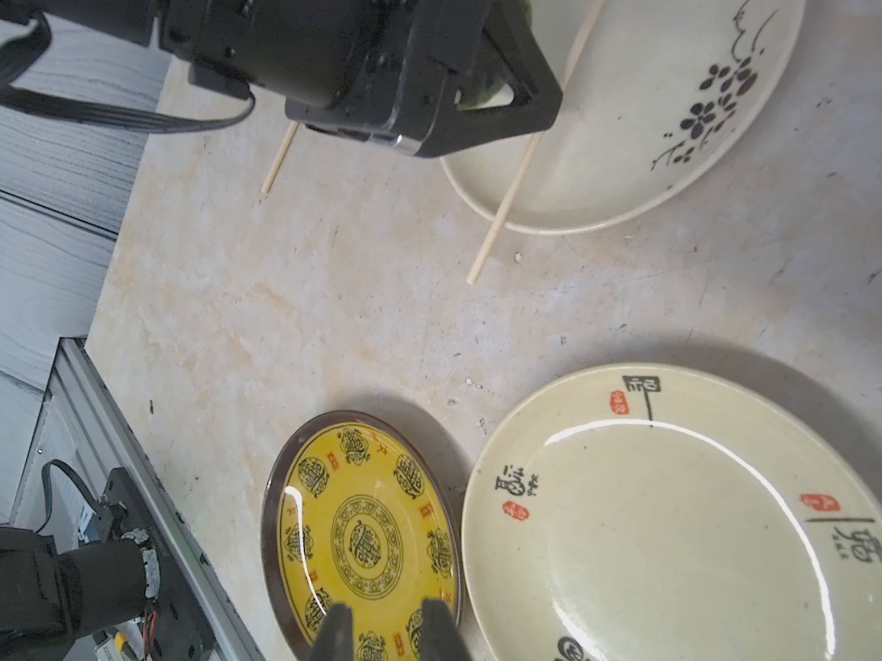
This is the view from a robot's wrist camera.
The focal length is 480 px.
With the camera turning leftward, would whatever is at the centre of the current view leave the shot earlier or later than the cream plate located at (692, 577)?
later
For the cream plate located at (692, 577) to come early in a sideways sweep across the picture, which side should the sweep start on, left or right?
right
